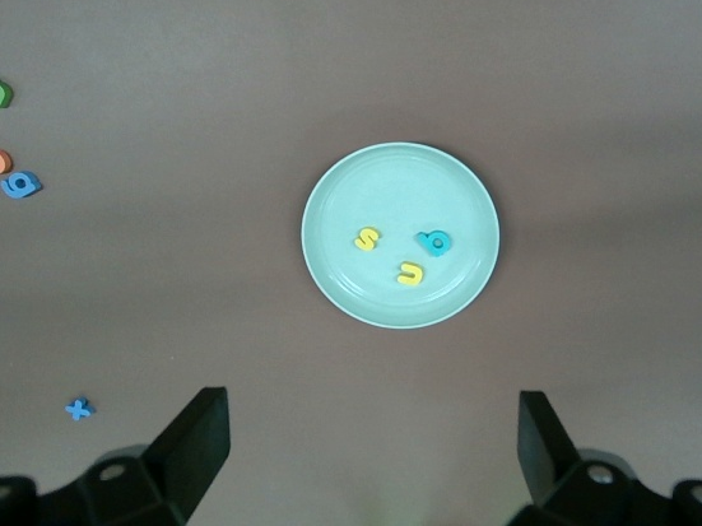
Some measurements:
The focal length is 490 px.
the blue plate at [403, 189] separation from fingertips - 35.0 centimeters
